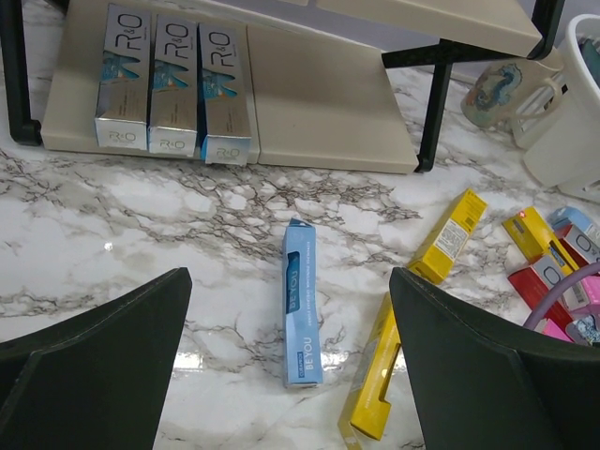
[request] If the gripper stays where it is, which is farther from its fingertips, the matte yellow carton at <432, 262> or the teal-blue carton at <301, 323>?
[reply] The matte yellow carton.
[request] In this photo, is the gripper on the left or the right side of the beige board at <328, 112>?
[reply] Left.
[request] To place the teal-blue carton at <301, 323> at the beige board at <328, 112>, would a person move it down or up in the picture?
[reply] Up.
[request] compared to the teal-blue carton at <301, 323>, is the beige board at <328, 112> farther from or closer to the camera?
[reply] Farther.
